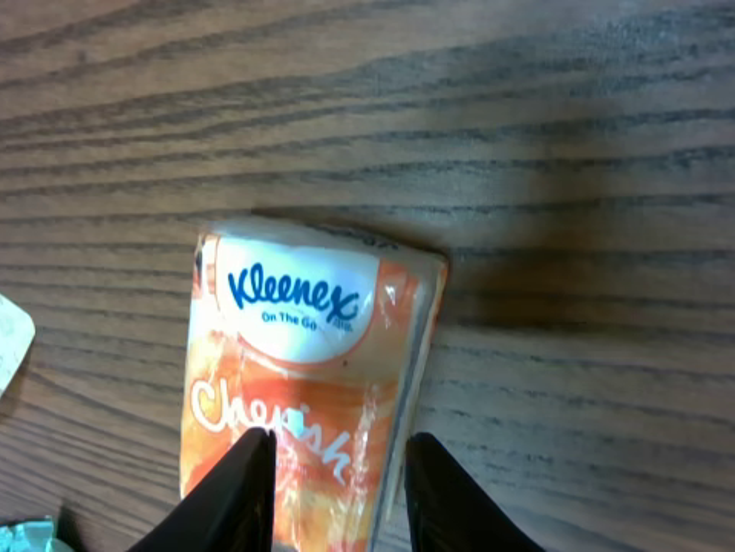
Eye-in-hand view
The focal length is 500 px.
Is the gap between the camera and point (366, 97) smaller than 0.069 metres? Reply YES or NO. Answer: NO
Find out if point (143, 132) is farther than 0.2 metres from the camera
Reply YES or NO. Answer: NO
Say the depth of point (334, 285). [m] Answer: 0.096 metres
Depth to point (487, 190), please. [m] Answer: 0.110 metres
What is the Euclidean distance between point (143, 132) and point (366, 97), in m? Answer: 0.063 metres
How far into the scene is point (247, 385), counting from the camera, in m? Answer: 0.105 metres
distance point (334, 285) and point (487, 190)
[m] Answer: 0.041 metres
